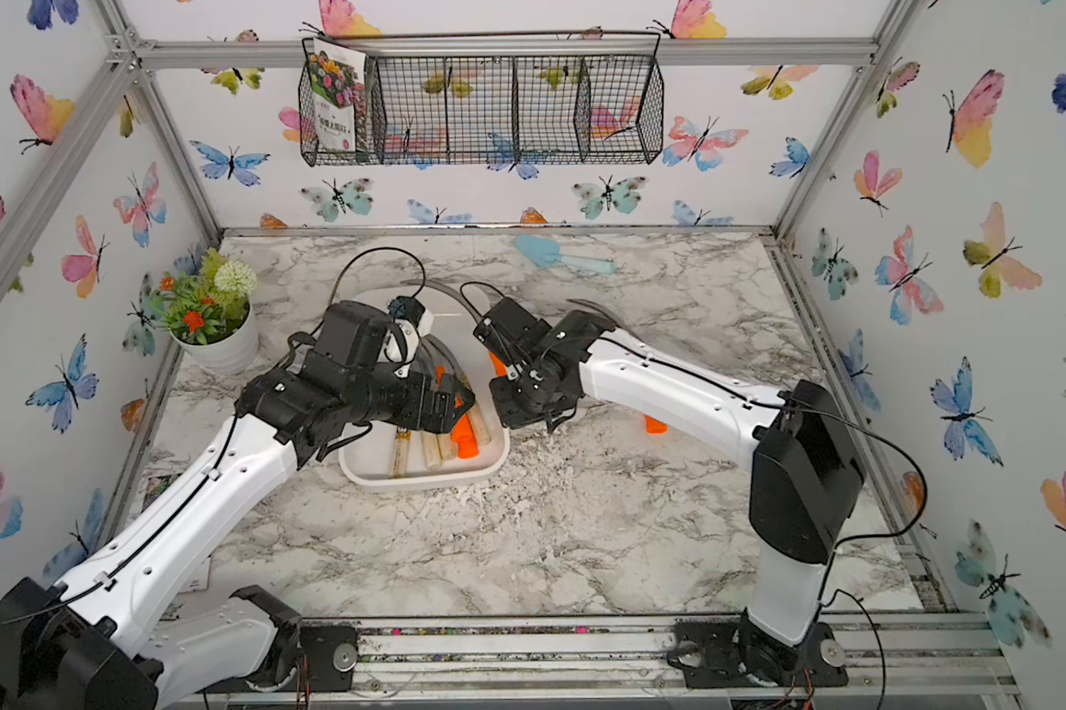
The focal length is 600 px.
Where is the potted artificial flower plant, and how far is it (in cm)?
(209, 316), 91.6 cm
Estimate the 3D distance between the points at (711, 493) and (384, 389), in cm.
55.0
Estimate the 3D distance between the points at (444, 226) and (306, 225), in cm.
29.1
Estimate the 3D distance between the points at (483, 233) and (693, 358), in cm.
47.8
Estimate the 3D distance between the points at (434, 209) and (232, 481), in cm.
85.1
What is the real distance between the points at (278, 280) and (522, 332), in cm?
64.8
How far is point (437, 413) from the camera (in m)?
0.67
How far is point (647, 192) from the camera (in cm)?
122.0
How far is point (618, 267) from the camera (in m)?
1.18
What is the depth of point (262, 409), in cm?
53.7
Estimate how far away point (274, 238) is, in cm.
124.9
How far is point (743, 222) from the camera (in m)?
1.27
